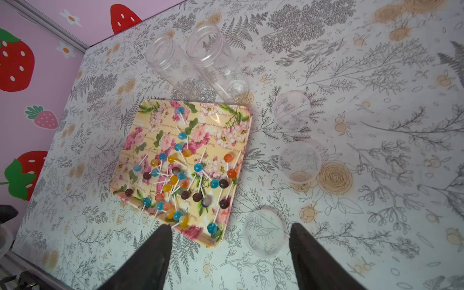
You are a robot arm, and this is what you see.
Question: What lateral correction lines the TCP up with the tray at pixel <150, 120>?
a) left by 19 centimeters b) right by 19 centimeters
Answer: a) left by 19 centimeters

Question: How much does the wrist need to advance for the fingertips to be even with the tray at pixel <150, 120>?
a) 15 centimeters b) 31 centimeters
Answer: b) 31 centimeters

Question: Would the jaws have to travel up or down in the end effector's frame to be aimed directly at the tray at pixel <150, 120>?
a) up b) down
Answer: b) down

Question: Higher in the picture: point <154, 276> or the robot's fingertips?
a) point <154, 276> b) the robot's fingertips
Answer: b) the robot's fingertips

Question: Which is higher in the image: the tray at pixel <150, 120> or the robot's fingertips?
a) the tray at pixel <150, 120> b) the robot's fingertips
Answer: a) the tray at pixel <150, 120>

